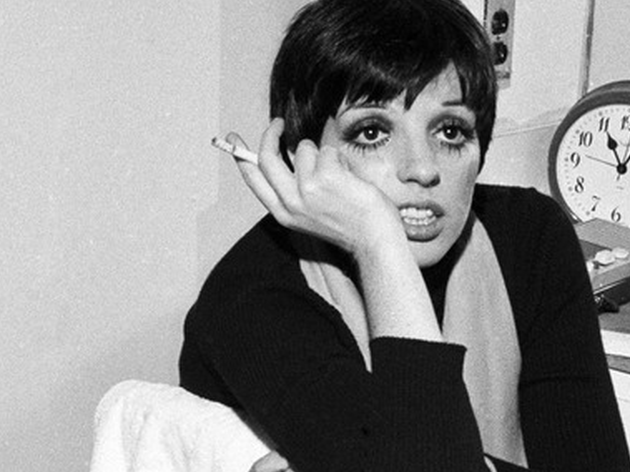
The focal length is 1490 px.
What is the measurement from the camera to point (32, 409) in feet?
6.45

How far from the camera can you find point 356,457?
1.20 m

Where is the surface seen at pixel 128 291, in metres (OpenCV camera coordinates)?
(-0.26, 0.08, 2.09)

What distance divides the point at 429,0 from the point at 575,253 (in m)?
0.32

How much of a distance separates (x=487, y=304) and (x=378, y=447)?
318mm

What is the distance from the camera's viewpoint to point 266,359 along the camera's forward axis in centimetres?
130

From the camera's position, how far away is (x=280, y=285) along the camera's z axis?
53.6 inches

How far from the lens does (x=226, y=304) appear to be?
137 cm

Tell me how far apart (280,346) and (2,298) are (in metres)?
0.68

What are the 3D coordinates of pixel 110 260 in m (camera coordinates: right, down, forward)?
(-0.28, 0.03, 2.05)

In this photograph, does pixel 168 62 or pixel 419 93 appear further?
pixel 168 62

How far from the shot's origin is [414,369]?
4.00 feet

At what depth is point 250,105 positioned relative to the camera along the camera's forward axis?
2249mm

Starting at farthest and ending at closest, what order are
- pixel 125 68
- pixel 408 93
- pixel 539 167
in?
1. pixel 539 167
2. pixel 125 68
3. pixel 408 93

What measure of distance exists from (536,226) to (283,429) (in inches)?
17.7

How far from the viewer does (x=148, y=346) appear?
2145mm

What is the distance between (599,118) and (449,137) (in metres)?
0.92

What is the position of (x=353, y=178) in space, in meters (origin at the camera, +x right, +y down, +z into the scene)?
(0.03, -0.05, 1.29)

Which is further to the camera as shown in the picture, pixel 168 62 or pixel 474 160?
pixel 168 62

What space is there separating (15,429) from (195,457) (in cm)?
83

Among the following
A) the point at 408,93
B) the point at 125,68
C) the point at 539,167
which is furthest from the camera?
the point at 539,167

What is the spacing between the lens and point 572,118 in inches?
89.4
